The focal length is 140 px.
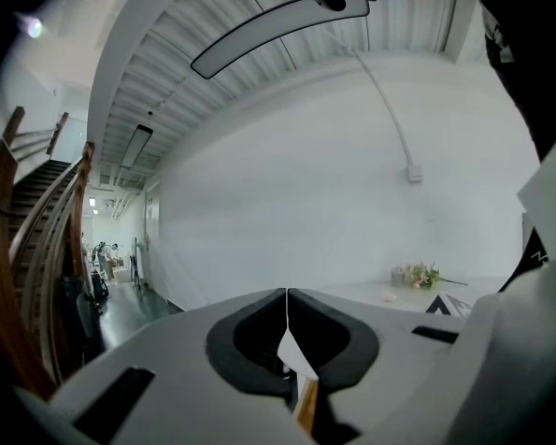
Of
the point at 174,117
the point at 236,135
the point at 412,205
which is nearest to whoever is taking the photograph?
the point at 412,205

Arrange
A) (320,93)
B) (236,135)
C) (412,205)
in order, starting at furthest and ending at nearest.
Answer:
(236,135) > (320,93) > (412,205)

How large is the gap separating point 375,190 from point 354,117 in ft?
1.652

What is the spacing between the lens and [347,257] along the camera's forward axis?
2.408ft

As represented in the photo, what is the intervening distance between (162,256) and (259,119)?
93.25 inches

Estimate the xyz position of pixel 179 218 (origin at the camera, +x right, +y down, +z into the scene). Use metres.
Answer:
(-1.220, -0.049, 1.568)

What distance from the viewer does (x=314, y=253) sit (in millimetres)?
822

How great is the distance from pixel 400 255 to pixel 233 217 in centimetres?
117.3

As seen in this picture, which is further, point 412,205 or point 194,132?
point 194,132

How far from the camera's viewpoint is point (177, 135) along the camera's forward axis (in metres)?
1.619

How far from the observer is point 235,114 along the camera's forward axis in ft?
3.887

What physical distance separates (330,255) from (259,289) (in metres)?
0.587

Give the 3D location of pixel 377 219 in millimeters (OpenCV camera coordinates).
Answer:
(534, -17, 663)

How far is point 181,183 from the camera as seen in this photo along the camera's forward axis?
1.585 metres

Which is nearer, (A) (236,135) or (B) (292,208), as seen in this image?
(B) (292,208)

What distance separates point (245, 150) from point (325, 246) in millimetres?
973

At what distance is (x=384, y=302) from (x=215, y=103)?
7.197 feet

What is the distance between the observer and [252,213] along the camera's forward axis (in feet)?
3.405

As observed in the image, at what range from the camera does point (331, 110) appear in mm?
773

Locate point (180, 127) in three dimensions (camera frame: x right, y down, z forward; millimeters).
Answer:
(-1338, -1283, 1497)

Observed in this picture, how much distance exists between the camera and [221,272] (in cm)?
119.4

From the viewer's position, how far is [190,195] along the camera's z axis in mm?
1465
